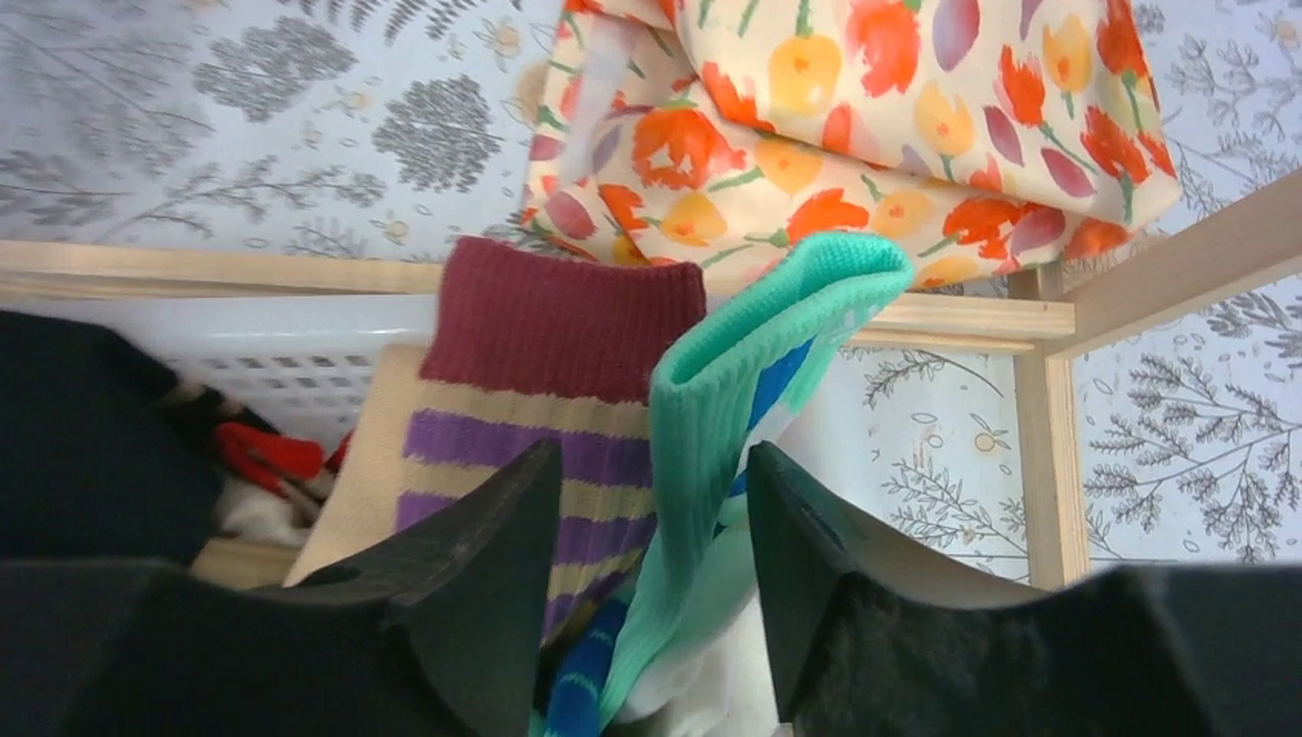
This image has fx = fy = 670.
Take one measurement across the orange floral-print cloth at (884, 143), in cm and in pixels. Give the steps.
Physical size ≈ 27.5 cm
Edge pixels: (533, 143), (1164, 143)
Apparent size = 1164 - 533 = 631 px
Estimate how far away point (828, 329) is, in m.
0.138
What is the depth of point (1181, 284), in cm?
21.2
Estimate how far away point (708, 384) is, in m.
0.108
